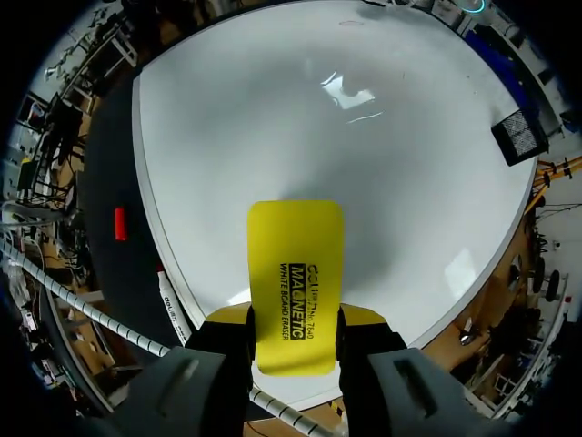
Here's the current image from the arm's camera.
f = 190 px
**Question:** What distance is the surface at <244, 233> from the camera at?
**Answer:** 15cm from the camera.

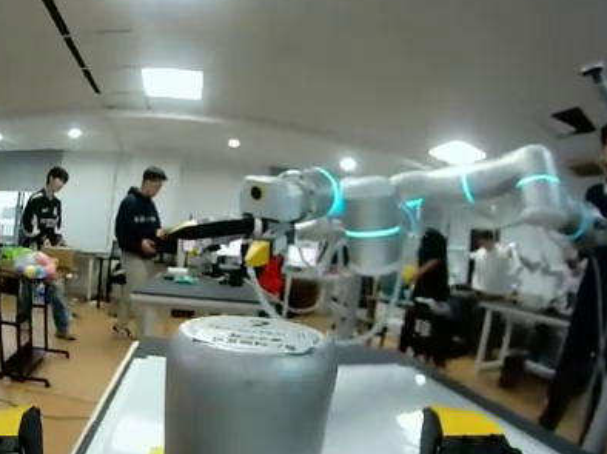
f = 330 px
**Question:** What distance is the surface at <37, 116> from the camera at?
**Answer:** 296cm from the camera.

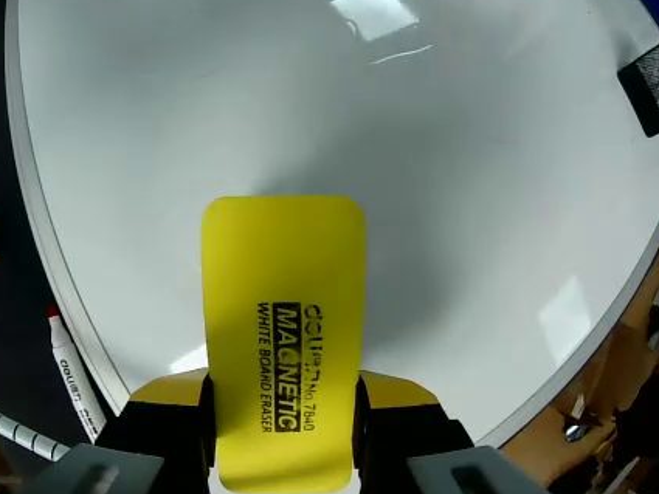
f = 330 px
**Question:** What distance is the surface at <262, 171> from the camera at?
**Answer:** 15cm from the camera.

